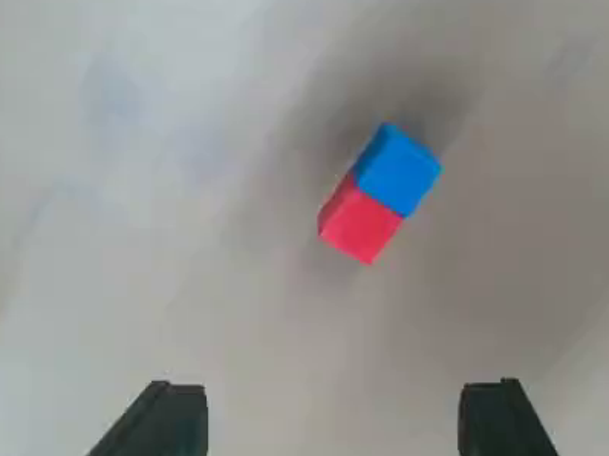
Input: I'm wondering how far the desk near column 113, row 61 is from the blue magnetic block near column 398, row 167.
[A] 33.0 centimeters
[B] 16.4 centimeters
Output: B
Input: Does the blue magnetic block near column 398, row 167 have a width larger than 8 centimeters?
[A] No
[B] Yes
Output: A
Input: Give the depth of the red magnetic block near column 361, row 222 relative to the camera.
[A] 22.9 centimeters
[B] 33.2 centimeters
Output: B
